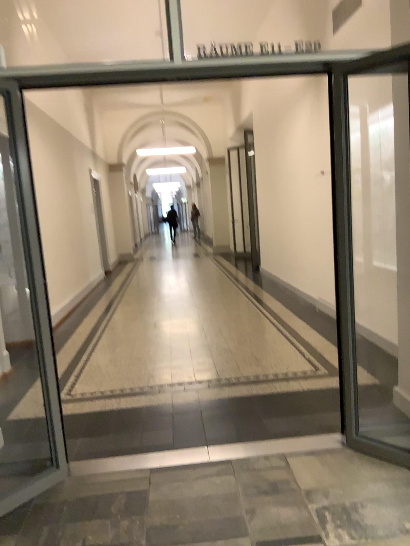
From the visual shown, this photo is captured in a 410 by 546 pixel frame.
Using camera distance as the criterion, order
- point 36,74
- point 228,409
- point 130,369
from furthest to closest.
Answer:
1. point 130,369
2. point 228,409
3. point 36,74

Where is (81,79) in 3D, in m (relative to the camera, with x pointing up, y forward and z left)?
(1.01, 2.40, 0.66)

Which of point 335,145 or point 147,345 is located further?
point 147,345

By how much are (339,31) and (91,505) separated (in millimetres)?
4721

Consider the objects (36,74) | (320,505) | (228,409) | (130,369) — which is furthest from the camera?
(130,369)

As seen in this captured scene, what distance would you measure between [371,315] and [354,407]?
6.89 ft

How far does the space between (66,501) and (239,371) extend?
74.8 inches

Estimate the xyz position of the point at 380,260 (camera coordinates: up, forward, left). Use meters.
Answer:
(0.11, 4.32, -1.65)

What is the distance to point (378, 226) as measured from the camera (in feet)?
14.2

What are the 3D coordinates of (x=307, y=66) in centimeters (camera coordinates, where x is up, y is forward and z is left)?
(108, 239, -53)

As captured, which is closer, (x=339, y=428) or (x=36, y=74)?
(x=36, y=74)

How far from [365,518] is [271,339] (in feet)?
8.95

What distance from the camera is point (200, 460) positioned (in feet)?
8.44

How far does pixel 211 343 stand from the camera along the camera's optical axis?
4691mm

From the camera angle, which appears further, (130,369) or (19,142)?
(130,369)

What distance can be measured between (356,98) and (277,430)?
311cm

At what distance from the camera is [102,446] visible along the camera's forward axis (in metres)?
2.82

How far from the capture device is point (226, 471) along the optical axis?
8.09ft

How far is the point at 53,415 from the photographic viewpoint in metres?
2.56

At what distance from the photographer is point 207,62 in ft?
7.82

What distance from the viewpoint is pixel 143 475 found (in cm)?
247

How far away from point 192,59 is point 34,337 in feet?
5.53

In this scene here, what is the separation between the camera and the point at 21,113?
88.7 inches
